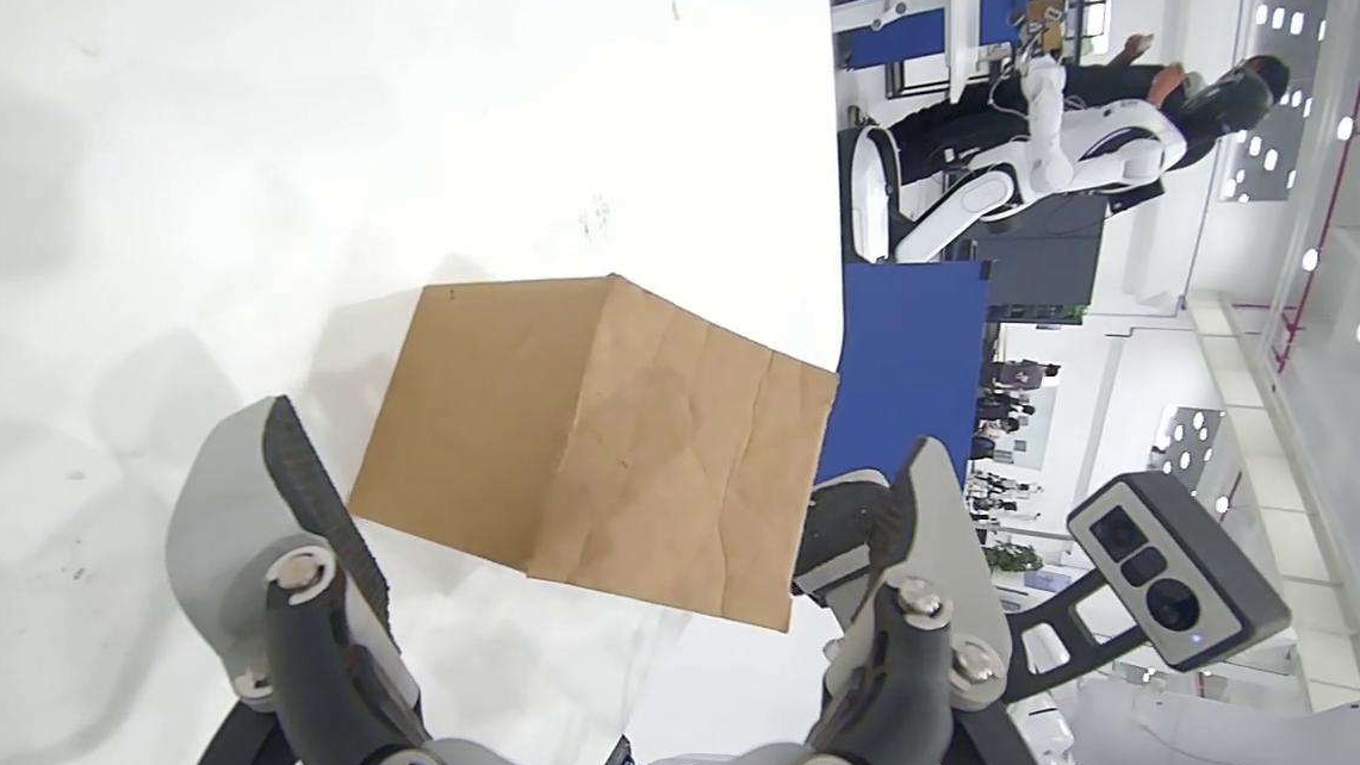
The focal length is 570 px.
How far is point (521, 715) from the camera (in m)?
0.263
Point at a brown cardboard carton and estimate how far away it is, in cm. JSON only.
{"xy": [588, 447], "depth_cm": 14.5}
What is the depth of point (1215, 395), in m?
4.837
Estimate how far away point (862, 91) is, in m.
2.959
